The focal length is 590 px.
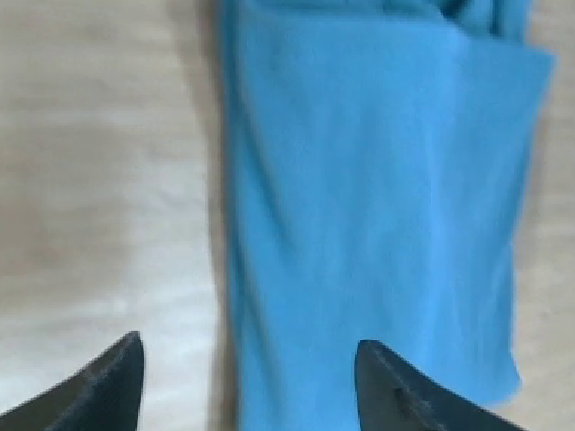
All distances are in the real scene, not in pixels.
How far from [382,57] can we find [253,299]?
95mm

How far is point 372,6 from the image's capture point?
0.221 m

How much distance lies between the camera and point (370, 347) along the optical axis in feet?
0.429

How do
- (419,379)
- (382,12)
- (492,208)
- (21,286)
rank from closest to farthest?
(419,379), (21,286), (382,12), (492,208)

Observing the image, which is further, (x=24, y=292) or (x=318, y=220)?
(x=318, y=220)

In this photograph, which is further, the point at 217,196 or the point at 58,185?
the point at 217,196

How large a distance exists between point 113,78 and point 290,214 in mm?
74

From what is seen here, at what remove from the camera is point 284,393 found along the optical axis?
8.72 inches

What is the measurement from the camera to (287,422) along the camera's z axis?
0.224 metres

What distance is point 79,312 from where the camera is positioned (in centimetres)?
19.4

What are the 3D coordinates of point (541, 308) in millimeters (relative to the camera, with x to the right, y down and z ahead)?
(145, 53, 334)

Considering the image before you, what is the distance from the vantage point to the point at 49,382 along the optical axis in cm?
19.1

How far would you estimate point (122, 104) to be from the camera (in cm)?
19.4

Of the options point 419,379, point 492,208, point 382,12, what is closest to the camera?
point 419,379

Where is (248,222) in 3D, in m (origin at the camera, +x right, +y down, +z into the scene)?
(-0.014, 0.003, 0.204)

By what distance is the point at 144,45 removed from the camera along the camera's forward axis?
196 mm

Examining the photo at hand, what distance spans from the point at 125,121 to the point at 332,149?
2.77 inches

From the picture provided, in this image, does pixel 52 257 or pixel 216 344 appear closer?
pixel 52 257

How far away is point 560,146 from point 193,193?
0.701 ft

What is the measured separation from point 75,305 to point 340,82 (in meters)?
0.116

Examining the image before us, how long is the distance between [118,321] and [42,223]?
4.3 centimetres

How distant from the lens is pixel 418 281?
9.33 inches

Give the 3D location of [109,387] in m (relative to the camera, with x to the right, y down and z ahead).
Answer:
(-0.034, 0.033, 0.107)
